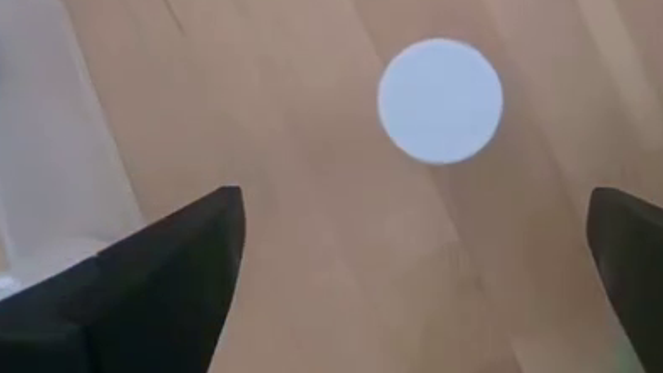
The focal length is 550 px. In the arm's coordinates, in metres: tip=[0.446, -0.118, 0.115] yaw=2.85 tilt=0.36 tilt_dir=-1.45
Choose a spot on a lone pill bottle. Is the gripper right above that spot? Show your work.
Lone pill bottle: pixel (442, 100)
Where the gripper would land: (430, 152)
Gap right in the picture: about 0.005 m
Gap up in the picture: about 0.021 m
Picture right, in the arm's axes = (cos(yaw), sin(yaw)) = (cos(2.85), sin(2.85)) = (-0.958, 0.287)
Picture up, in the arm's axes = (-sin(yaw), cos(yaw)) = (-0.287, -0.958)
Move = gap right * picture right + gap up * picture up = 0.005 * (-0.958, 0.287) + 0.021 * (-0.287, -0.958) = (-0.011, -0.019) m
Goal = tip + move = (0.446, -0.118) + (-0.011, -0.019) = (0.435, -0.137) m
Length of the move = sqrt((-0.011)^2 + (-0.019)^2) = 0.022 m
Lined up (within 0.02 m)? 0.022 >= 0.02, so no
